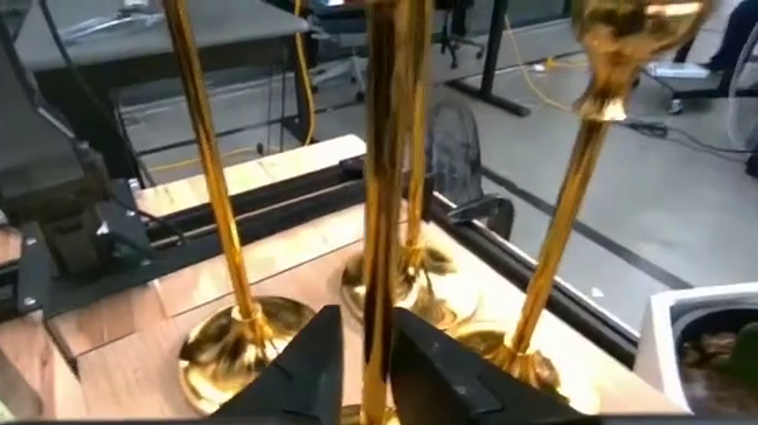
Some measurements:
Determine whether the tall gold candle stick holder seen at 233,343 is within 3.9 centimetres of the end-effector fingertips. no
